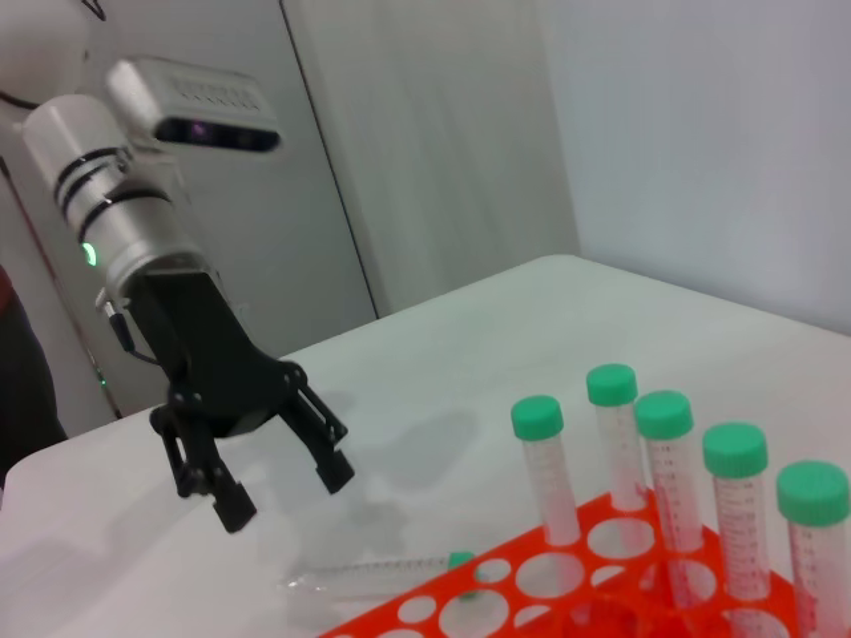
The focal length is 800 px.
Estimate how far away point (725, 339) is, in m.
0.655
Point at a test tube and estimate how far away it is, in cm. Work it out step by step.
Position in the image: (536, 415)
Edges: (532, 396), (562, 545)
Span in pixels = sqrt((562 - 532)**2 + (545 - 396)**2) = 152 px
True span ~ 7.0 cm
Depth = focal length * true span / span in pixels = 800 * 7.0 / 152 = 36.8 cm
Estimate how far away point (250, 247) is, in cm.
235.9
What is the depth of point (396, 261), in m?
2.130
